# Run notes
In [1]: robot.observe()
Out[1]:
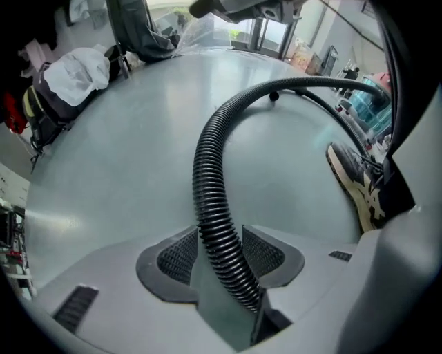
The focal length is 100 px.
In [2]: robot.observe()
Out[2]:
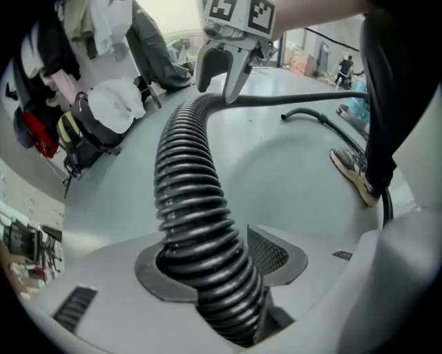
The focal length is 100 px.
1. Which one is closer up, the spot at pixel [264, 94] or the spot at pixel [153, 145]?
spot at pixel [153, 145]
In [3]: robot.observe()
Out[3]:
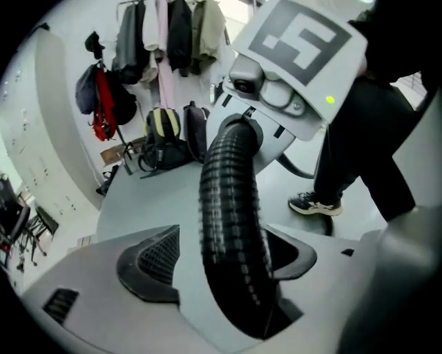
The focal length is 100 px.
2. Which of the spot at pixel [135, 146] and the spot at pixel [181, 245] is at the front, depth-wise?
spot at pixel [181, 245]
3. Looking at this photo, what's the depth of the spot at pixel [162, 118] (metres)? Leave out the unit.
0.576
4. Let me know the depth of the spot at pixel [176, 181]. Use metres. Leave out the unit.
0.637
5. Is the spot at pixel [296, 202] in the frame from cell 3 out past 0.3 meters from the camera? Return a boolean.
true
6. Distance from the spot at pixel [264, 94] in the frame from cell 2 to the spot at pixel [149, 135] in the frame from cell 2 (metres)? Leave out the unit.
0.736
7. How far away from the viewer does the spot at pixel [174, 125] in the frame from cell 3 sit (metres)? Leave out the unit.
0.630
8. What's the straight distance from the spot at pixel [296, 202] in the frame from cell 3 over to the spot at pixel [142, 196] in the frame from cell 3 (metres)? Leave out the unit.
0.860
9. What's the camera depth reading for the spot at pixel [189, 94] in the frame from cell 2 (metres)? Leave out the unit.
0.721
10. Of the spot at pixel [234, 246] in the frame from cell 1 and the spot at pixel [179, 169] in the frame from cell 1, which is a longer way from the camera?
spot at pixel [179, 169] in the frame from cell 1
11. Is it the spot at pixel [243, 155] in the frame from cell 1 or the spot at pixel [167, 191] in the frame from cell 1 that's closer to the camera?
spot at pixel [167, 191] in the frame from cell 1
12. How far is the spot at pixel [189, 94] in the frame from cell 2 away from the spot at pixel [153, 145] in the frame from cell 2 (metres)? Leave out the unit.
0.610
